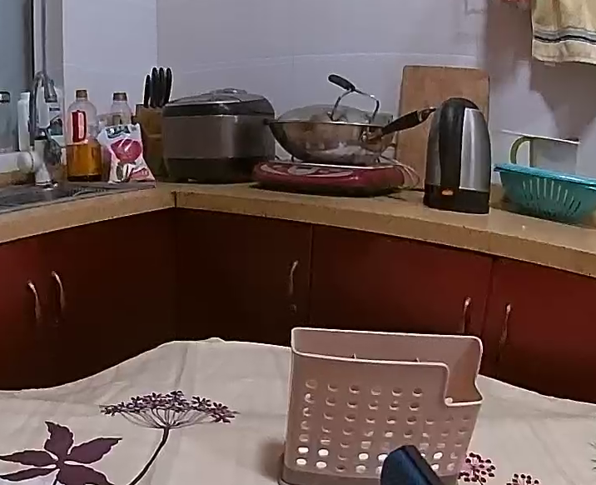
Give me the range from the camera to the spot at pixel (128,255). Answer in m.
1.064 metres

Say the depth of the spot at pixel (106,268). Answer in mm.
1007 millimetres

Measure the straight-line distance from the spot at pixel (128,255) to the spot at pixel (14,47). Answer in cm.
100.7 centimetres

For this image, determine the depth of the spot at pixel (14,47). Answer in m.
1.470 metres

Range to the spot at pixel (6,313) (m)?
0.788 metres

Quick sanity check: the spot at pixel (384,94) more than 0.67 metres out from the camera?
Yep

